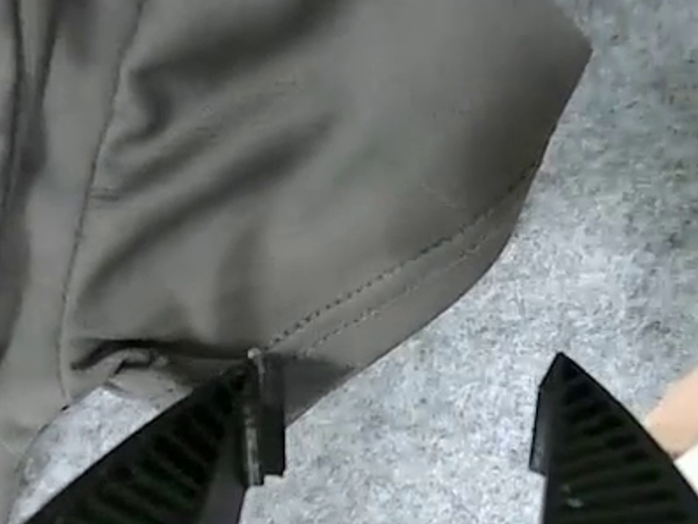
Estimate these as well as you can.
Prompt: Give the depth of the spot at pixel <139, 268> relative to the camera. Give it in millimeters. Return JSON.
Response: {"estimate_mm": 166}

Prompt: So how far away from us is the spot at pixel <167, 509> in this picture in millimeters? Return JSON.
Response: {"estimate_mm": 97}

Prompt: Who's farther from the camera here, the spot at pixel <567, 407> or the spot at pixel <196, 43>? Return JSON.
Response: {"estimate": "spot at pixel <196, 43>"}

